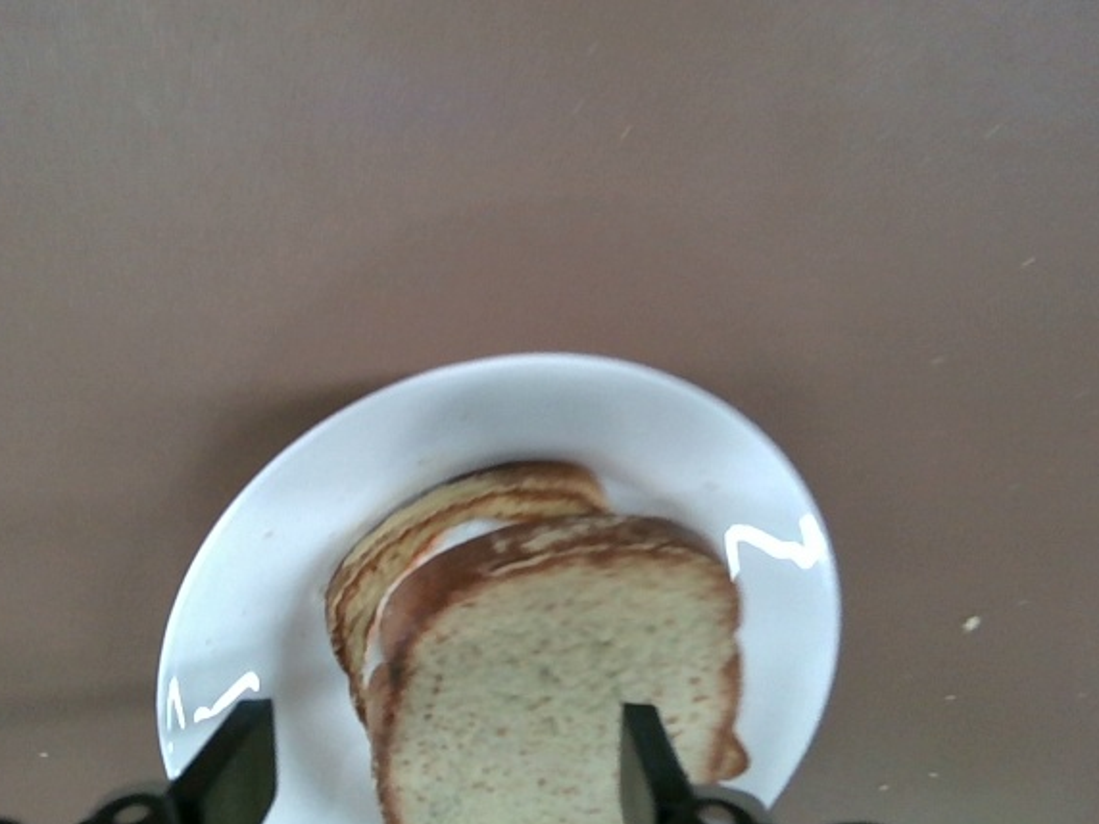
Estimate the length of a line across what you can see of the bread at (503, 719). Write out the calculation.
True size ~ 10.6 cm
Edges: (368, 729), (736, 702)
Size in the image = sqrt((736 - 368)**2 + (729 - 702)**2) = 369 px
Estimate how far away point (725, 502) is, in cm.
24.1
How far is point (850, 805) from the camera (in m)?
0.333
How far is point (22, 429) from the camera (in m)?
0.215
